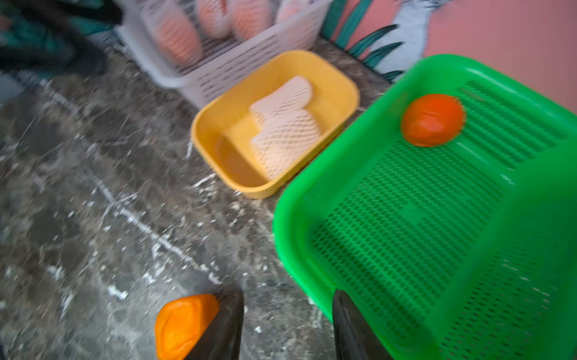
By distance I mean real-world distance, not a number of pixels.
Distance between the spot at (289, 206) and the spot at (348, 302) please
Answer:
Approximately 5.6 in.
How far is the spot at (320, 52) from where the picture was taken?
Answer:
Somewhere near 17.3 in.
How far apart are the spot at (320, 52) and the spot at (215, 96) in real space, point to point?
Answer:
Best guess: 9.9 in.
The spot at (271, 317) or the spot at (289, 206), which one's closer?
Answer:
The spot at (289, 206) is closer.
